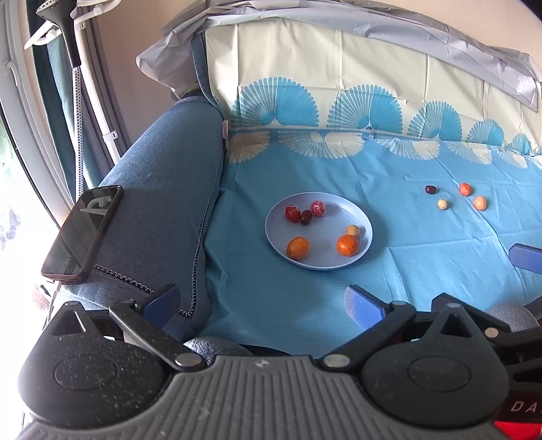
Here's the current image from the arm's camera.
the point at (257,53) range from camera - 615 mm
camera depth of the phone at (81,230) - 257 mm
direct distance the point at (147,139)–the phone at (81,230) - 281 mm
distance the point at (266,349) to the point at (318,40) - 783 mm
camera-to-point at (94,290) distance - 214 mm
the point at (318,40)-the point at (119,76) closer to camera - The point at (318,40)
